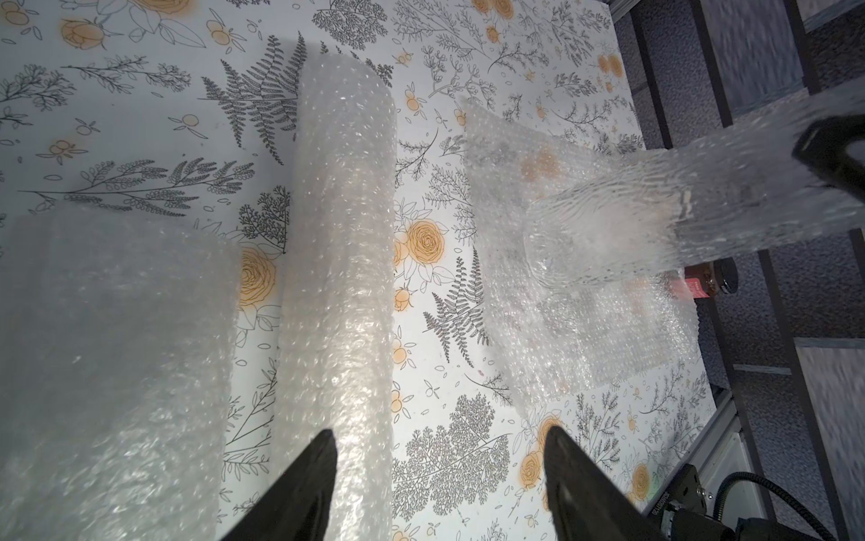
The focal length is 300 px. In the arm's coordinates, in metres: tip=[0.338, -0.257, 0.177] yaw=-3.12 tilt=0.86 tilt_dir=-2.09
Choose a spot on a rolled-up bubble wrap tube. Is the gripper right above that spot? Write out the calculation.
Rolled-up bubble wrap tube: at (338, 303)
Going straight down, the gripper lands at: (353, 399)
Offset right in the picture ≈ -0.013 m
Offset up in the picture ≈ 0.050 m
Picture right, in the arm's axes = (cos(yaw), sin(yaw)) = (cos(-3.12), sin(-3.12)) = (-1.000, -0.022)
Picture up, in the arm's axes = (-sin(yaw), cos(yaw)) = (0.022, -1.000)
Move = offset right * picture right + offset up * picture up = -0.013 * (-1.000, -0.022) + 0.050 * (0.022, -1.000) = (0.014, -0.050) m
New position = tip + move = (0.338, -0.257) + (0.014, -0.050) = (0.352, -0.307) m
Distance to move = sqrt(0.014^2 + (-0.050)^2) = 0.052 m
Lined up (within 0.02 m)? 0.052 >= 0.02, so no
